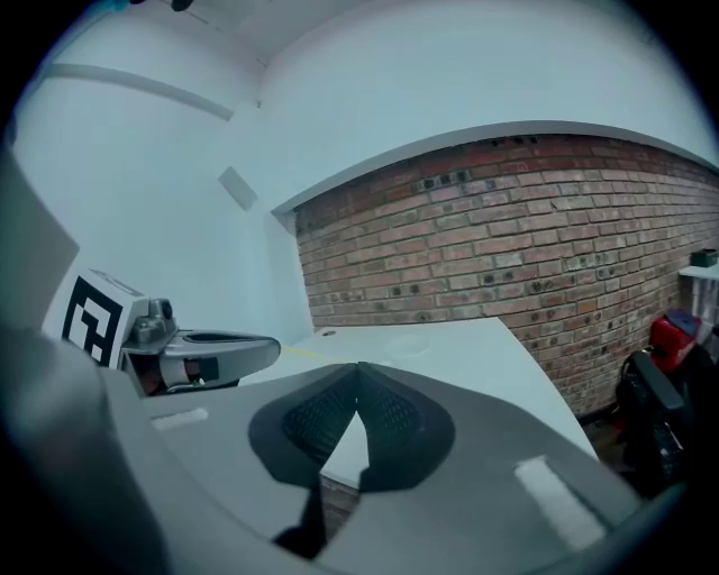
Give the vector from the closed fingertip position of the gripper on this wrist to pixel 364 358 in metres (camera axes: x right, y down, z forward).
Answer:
(0.021, 0.172, 0.388)

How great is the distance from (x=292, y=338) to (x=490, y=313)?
0.911m

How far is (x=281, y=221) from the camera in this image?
84.9 centimetres

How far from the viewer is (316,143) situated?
625mm

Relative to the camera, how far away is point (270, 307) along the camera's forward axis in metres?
0.808

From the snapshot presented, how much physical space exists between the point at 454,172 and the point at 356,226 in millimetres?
476

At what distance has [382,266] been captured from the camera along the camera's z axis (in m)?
0.729

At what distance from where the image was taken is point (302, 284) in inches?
36.63

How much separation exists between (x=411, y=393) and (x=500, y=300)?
692mm

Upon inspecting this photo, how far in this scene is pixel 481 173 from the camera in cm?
50.4

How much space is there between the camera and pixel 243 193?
2.383 feet

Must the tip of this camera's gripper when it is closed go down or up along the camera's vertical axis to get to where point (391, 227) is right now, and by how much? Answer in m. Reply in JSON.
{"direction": "up", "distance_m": 0.298}

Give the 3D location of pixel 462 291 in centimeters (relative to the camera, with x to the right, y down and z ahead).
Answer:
(39.5, 2.4, 59.8)

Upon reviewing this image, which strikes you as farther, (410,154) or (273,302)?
(273,302)

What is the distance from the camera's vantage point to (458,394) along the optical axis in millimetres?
64

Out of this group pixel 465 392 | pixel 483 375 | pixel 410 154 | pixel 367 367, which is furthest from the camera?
pixel 410 154

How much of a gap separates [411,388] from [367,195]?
788 millimetres

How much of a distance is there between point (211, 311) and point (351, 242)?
28.58 inches

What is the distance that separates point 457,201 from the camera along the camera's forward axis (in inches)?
22.20

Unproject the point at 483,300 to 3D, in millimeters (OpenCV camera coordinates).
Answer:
(473, 58, 565)

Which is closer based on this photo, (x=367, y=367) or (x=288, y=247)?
(x=367, y=367)

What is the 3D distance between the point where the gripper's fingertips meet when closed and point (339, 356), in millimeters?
476

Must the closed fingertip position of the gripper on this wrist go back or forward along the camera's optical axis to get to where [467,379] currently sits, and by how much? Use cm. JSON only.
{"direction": "forward", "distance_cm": 18.7}

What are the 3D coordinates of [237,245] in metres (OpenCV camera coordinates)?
(-0.632, -0.206, 0.753)

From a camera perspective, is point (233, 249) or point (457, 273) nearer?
point (457, 273)

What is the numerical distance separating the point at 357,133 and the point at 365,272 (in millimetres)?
596

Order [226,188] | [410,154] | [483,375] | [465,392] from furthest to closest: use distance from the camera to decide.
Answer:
1. [226,188]
2. [410,154]
3. [483,375]
4. [465,392]
